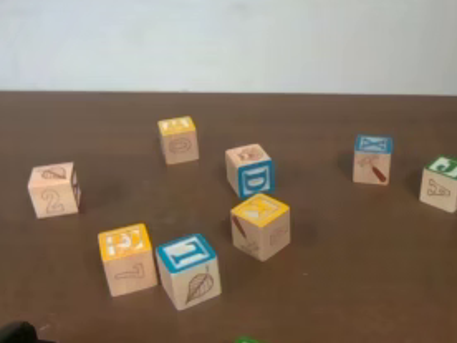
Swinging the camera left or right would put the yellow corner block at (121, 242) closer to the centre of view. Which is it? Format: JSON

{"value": "left"}

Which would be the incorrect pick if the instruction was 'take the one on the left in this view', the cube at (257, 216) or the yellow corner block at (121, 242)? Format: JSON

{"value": "the cube"}

